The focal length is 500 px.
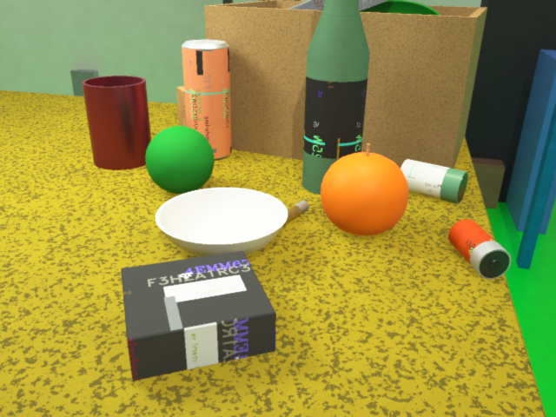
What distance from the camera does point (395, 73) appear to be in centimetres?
53.0

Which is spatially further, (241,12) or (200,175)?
(241,12)

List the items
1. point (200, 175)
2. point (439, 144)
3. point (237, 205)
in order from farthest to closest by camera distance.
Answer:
point (439, 144) → point (200, 175) → point (237, 205)

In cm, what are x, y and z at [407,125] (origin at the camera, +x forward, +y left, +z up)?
(54.6, -14.1, 9.0)

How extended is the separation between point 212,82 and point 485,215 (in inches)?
12.55

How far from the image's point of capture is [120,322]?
1.061 feet

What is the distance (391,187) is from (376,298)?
0.313 ft

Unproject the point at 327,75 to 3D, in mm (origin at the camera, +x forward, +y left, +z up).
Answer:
(466, -46, 123)

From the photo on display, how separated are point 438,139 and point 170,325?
0.375m

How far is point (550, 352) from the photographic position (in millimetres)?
1694

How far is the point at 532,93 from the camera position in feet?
8.223

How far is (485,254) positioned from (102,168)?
0.417 m

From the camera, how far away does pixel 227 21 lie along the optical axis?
1.911 ft

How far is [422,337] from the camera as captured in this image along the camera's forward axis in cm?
31.5

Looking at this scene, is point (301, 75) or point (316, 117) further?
point (301, 75)

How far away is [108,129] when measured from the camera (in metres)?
0.553

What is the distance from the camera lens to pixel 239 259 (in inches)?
13.41
